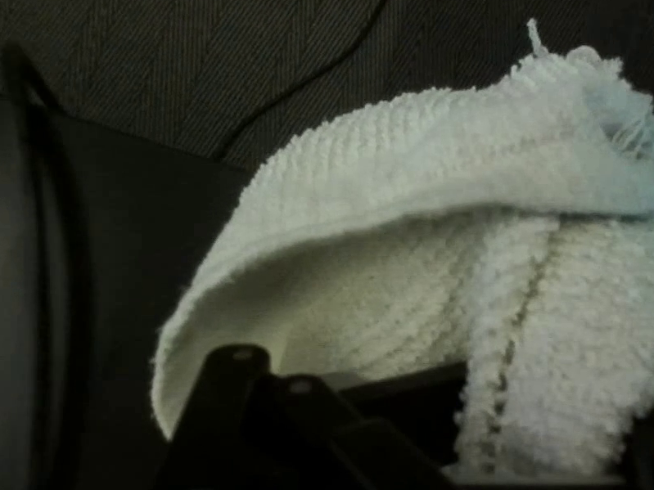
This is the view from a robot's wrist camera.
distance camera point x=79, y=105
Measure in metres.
1.030
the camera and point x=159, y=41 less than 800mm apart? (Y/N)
N
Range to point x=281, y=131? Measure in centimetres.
104.2
